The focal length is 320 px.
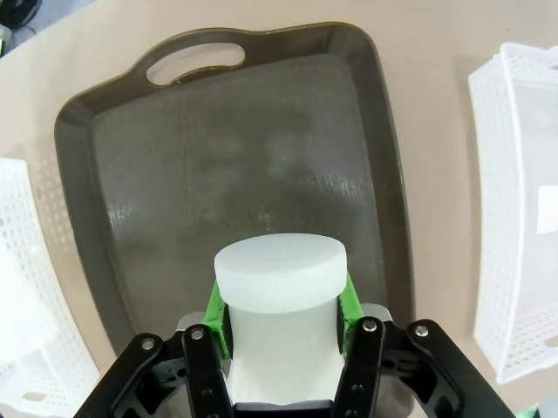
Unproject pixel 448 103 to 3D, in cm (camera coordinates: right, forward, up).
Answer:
(14.9, 23.8, 10.0)

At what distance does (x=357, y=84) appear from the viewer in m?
0.233

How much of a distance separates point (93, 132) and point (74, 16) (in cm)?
14.1

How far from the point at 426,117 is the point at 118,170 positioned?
27.2cm

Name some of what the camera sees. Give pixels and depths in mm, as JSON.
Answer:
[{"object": "flask", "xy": [280, 271], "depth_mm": 114}]

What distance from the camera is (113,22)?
23.2 centimetres

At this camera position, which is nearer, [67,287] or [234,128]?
[234,128]

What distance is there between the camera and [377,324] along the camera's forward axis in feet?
0.338

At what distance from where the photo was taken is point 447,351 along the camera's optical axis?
8.6 cm

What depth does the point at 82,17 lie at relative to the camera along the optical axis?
23.1cm

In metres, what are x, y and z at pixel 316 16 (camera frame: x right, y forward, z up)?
(0.032, 0.229, 0.170)

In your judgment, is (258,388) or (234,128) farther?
(234,128)

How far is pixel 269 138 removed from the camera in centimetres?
24.5

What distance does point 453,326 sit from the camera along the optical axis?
274mm

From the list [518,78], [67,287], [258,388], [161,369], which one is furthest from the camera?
[67,287]

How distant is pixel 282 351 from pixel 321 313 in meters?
0.022

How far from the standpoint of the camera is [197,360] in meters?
0.091

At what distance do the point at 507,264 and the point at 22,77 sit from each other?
519mm
